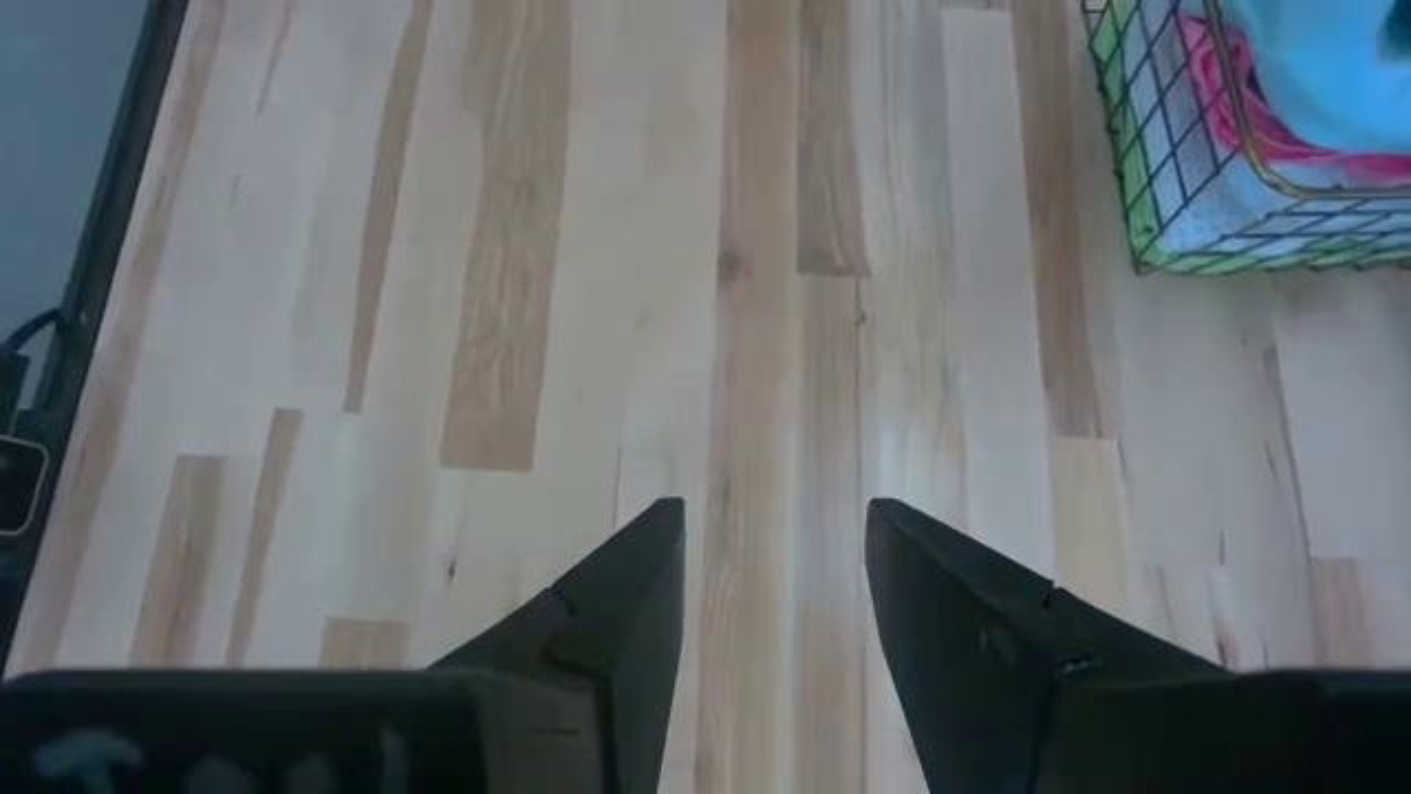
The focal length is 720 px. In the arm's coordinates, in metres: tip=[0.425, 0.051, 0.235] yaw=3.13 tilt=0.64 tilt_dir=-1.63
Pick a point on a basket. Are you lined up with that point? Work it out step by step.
Basket: pixel (1202, 210)
Going straight down, the gripper lands at: (713, 579)
Gap right in the picture ≈ 0.225 m
Gap up in the picture ≈ 0.166 m
Picture right, in the arm's axes = (cos(yaw), sin(yaw)) = (cos(3.13), sin(3.13)) = (-1.000, 0.012)
Picture up, in the arm's axes = (-sin(yaw), cos(yaw)) = (-0.012, -1.000)
Move = gap right * picture right + gap up * picture up = 0.225 * (-1.000, 0.012) + 0.166 * (-0.012, -1.000) = (-0.227, -0.163) m
Target = tip + move = (0.425, 0.051) + (-0.227, -0.163) = (0.198, -0.112) m
Distance to move = sqrt((-0.227)^2 + (-0.163)^2) = 0.279 m
Lined up (within 0.02 m)? 0.279 >= 0.02, so no
